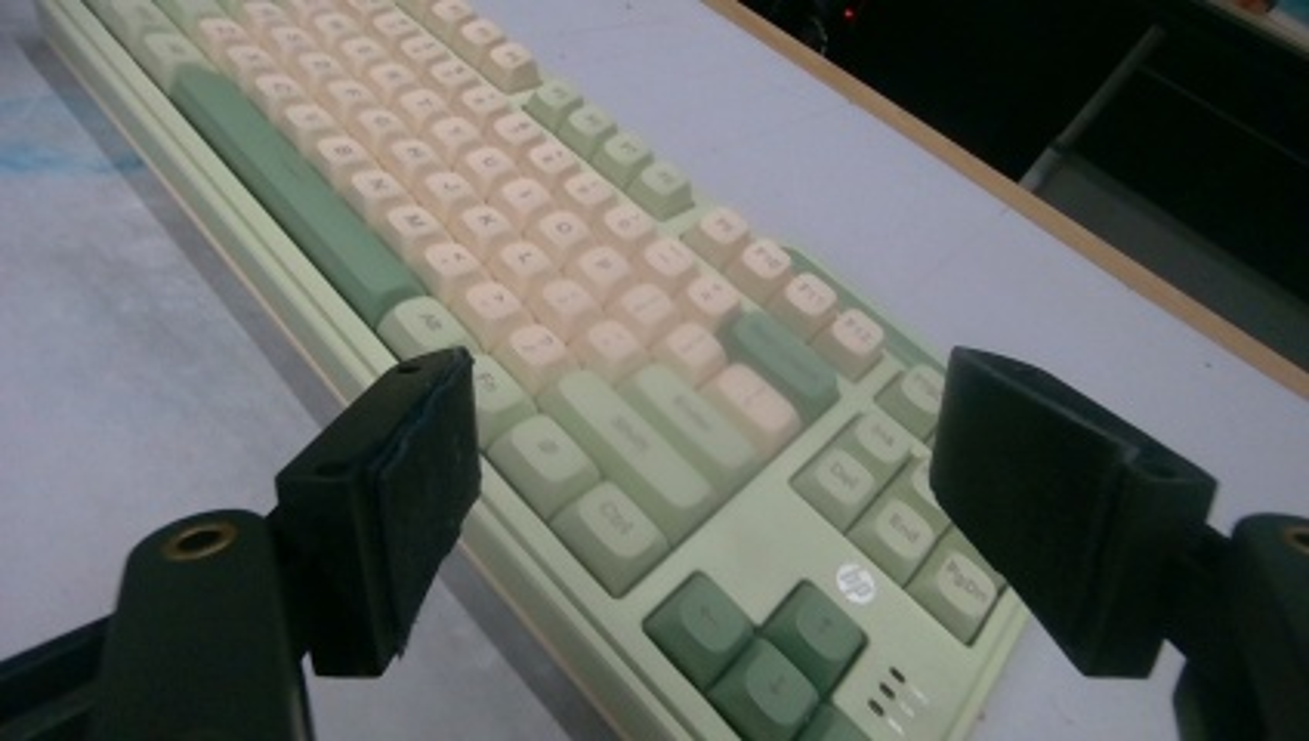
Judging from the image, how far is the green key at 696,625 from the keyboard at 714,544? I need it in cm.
2.4 centimetres
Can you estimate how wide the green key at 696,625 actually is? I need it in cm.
1.7 centimetres
